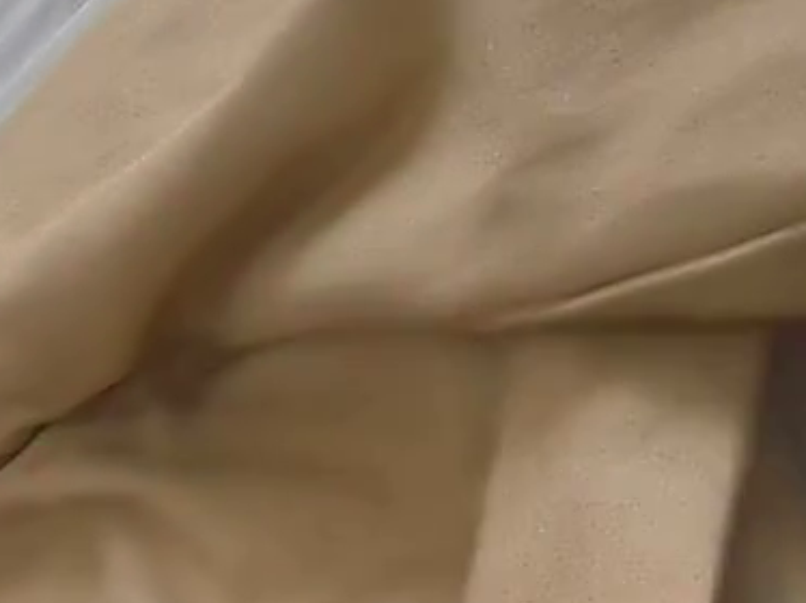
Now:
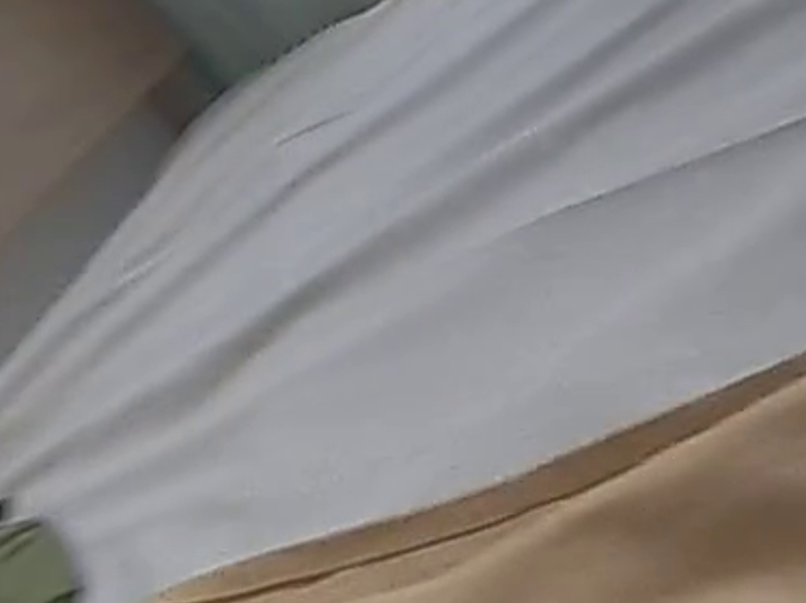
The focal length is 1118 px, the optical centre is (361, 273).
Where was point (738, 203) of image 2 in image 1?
out of view
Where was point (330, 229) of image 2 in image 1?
out of view
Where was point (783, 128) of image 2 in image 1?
out of view
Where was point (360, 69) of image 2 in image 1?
out of view
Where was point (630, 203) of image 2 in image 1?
out of view
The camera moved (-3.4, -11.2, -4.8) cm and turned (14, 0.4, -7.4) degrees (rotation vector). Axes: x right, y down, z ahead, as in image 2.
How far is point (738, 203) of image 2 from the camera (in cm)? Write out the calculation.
Match in image 1: out of view, so can't triangulate
Estimated depth ≈ 43.5 cm
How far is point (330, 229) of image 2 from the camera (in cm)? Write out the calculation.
Match in image 1: out of view, so can't triangulate
Estimated depth ≈ 76.1 cm
